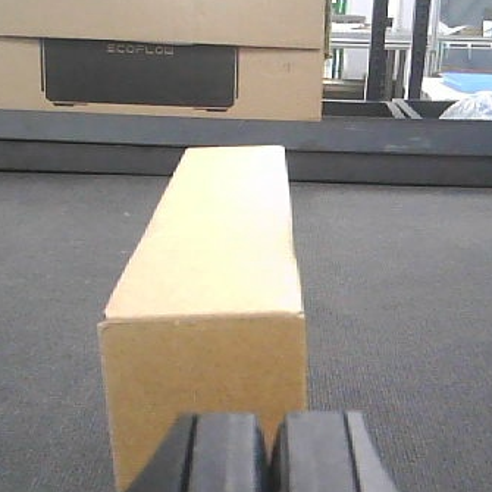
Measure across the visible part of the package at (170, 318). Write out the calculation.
Actual size: about 5.1 cm
Opposite edges: (98, 326), (303, 304)
Size in the image = sqrt((303 - 98)^2 + (326 - 304)^2) = 206 px
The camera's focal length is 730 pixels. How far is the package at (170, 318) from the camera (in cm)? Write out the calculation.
Distance = focal length * actual size / size in the image = 730 * 5.1 / 206 = 18.1 cm
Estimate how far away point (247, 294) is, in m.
0.190
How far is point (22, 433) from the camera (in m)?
0.392
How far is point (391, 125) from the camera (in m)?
0.902
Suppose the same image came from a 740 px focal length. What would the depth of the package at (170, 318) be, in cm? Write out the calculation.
Distance = focal length * actual size / size in the image = 740 * 5.1 / 206 = 18.3 cm
